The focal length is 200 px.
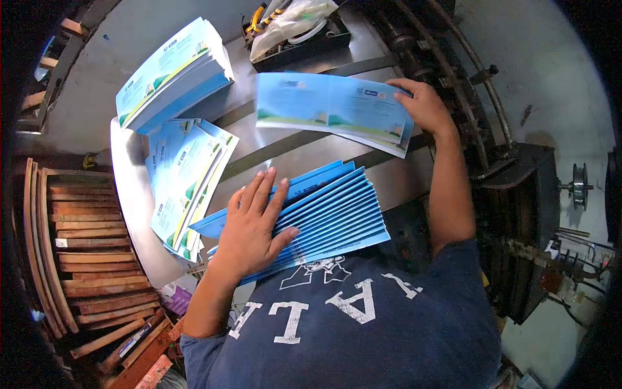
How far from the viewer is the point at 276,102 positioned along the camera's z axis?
0.369m

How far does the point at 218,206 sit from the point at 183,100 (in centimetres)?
28.4

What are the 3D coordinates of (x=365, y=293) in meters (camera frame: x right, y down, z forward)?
(0.058, 0.113, 0.208)

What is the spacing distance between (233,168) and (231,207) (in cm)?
15.0

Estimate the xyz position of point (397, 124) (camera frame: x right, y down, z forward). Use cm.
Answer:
(16.1, -14.3, 35.5)

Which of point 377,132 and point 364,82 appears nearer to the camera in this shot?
point 364,82

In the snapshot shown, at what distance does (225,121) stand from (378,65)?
38.5cm

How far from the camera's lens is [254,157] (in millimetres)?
414

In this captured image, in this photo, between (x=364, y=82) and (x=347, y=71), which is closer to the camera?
(x=364, y=82)

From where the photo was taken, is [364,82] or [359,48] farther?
[359,48]

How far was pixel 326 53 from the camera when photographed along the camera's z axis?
37.7cm

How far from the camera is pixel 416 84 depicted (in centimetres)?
26.3

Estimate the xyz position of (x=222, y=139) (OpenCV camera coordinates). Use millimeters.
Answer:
(-210, -127, 401)

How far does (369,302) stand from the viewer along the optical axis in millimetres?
193

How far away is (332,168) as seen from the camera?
30.5cm

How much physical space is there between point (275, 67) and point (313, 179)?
27.7 centimetres

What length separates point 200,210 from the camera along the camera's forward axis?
0.420m

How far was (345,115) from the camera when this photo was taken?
36.6 centimetres

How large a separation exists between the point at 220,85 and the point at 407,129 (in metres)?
0.431

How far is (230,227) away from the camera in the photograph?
0.280 m

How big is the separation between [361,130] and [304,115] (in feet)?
0.389
